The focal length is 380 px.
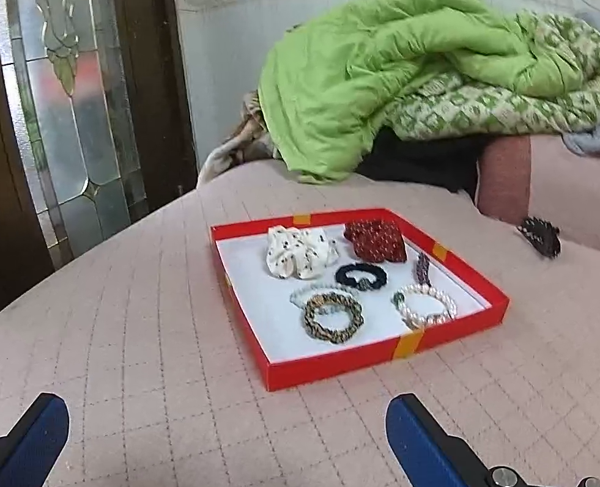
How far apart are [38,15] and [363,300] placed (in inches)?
35.81

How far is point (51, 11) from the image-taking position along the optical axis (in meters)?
0.628

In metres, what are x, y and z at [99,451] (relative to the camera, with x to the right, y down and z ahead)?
(-0.136, 0.144, 0.205)

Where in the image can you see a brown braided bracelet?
[333,316]

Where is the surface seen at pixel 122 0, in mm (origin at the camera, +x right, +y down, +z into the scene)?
(-442, -697, 798)

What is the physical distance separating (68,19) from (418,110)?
83.0cm

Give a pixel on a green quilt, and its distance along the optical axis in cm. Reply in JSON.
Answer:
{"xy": [403, 63], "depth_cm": 70.5}

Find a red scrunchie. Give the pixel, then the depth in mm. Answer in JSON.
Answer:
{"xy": [375, 241], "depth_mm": 442}

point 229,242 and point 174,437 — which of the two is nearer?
point 174,437

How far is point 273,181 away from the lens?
2.395 ft

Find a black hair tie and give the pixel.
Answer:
[363,277]

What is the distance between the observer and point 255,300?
1.225ft

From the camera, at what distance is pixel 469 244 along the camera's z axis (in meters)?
0.531

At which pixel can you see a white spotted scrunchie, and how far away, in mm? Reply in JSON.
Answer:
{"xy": [299, 252], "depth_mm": 394}

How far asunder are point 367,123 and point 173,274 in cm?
51.8

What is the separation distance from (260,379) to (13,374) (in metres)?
0.241

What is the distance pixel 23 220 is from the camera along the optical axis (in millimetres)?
668

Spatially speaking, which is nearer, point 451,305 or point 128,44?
point 451,305

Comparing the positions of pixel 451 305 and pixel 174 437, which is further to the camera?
pixel 451 305

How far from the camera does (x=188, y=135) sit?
3.709 feet

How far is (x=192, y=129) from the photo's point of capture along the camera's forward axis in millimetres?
1137

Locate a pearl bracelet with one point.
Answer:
[427, 305]

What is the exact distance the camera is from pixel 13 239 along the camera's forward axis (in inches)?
25.52
